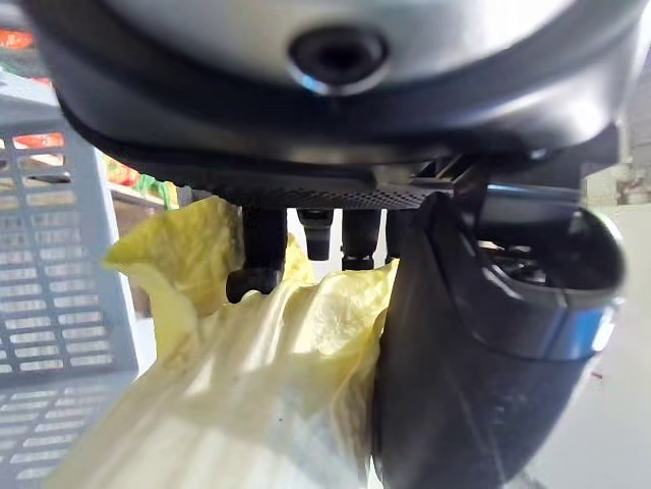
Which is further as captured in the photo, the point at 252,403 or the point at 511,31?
the point at 252,403

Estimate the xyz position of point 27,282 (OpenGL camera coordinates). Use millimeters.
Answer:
(-236, -16, -229)

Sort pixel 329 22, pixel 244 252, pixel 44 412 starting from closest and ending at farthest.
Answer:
1. pixel 329 22
2. pixel 244 252
3. pixel 44 412

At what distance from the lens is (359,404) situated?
0.281ft

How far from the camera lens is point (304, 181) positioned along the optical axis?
2.56 inches

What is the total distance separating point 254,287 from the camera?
0.11 meters

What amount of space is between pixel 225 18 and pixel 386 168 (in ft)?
0.11

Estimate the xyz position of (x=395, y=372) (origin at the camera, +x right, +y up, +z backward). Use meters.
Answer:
(0.014, -0.027, -0.074)

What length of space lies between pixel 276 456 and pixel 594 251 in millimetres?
77

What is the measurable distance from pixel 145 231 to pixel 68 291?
19.7 cm

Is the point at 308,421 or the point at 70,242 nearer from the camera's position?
the point at 308,421

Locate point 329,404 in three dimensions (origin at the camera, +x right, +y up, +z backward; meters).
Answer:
(-0.003, -0.039, -0.082)

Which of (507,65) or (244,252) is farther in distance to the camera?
(244,252)

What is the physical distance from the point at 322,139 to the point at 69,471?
0.297 feet

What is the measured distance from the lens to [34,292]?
23.1cm

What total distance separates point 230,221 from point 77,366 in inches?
9.24

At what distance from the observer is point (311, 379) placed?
0.09 m

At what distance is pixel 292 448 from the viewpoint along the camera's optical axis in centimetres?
7.2

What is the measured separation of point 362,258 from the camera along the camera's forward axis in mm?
146

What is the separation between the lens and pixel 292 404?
0.259ft

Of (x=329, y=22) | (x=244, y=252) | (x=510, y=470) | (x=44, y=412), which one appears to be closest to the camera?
(x=329, y=22)

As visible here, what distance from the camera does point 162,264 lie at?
0.10m

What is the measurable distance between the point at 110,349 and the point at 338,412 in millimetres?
254
